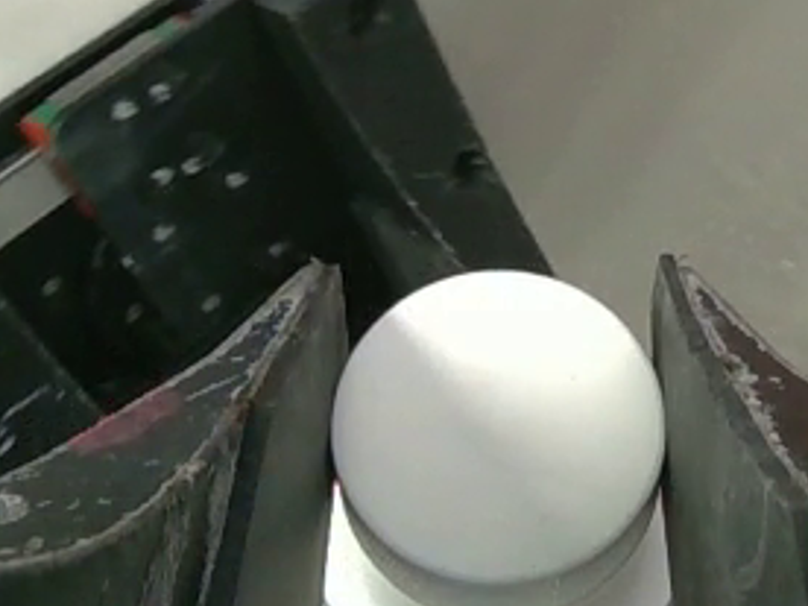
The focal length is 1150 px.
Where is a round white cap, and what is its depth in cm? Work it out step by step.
Position in the image: (499, 423)
Edge pixels: (497, 273), (497, 586)
Apparent size = 586 - 273 = 313 px
Real size ~ 3.7 cm
Distance = focal length * real size / apparent size = 1150 * 3.7 / 313 = 13.6 cm
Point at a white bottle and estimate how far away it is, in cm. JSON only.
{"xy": [499, 589], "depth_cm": 12.3}
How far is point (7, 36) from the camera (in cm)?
17.4
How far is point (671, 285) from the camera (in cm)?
13.7
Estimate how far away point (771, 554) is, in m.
0.086
